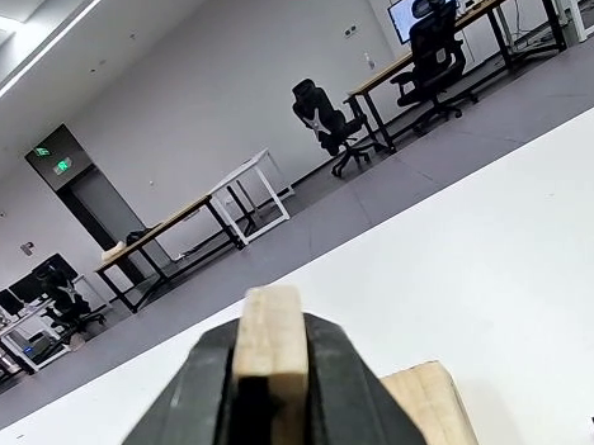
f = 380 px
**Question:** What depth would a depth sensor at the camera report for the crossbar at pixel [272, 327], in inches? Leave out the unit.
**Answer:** 3.0

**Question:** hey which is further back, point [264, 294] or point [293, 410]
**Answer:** point [264, 294]

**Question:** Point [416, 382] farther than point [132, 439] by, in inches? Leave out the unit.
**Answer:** 5.3

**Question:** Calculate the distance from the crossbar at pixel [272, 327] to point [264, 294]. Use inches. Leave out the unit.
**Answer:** 0.6

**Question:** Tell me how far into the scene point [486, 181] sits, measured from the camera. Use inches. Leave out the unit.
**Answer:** 15.4

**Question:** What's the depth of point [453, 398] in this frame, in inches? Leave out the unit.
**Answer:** 6.8

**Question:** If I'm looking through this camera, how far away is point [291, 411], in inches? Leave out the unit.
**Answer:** 2.5

